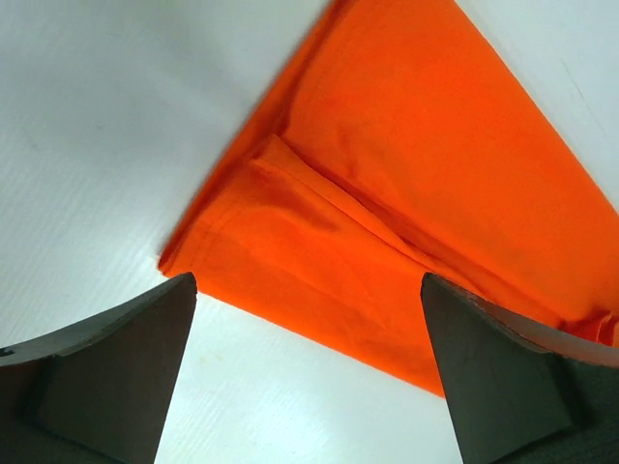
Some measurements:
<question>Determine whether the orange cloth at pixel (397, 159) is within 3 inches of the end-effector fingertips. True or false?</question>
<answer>False</answer>
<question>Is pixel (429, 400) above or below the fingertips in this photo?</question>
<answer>Below</answer>
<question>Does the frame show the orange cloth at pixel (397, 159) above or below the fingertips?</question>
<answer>Above</answer>
